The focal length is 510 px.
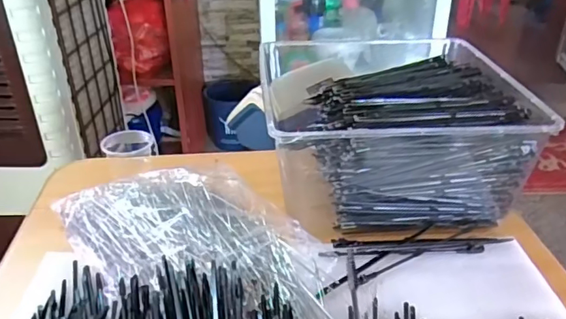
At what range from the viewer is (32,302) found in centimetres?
48.2

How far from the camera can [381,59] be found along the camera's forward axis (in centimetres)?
188.3

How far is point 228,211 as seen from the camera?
582mm

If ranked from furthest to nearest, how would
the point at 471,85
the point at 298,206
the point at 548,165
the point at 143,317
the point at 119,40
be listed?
the point at 548,165, the point at 119,40, the point at 471,85, the point at 298,206, the point at 143,317

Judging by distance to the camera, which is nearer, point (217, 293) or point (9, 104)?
point (217, 293)

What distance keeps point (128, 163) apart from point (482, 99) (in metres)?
0.45

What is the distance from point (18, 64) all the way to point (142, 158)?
54.7cm

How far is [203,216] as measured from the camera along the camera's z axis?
1.839 feet

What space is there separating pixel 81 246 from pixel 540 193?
1.92m

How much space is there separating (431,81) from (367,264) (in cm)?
27.8

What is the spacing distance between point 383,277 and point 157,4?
139.4 centimetres

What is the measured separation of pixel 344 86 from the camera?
67.6 cm

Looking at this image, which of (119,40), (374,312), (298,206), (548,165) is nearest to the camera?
(374,312)

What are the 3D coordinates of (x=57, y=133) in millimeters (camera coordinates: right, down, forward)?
(-506, -59, 1139)

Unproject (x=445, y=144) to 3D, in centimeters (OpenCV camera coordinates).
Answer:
(16.9, -1.6, 53.2)

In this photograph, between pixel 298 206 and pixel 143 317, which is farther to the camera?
pixel 298 206

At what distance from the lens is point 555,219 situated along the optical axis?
1733 millimetres

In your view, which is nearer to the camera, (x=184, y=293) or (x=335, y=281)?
(x=184, y=293)

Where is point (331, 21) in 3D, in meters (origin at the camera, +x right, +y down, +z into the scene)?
(0.180, -0.514, 1.911)

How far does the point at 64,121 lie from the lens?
1.15 meters

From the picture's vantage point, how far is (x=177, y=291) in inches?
16.77

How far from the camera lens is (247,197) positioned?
2.000 feet

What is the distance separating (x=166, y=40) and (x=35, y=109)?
691mm
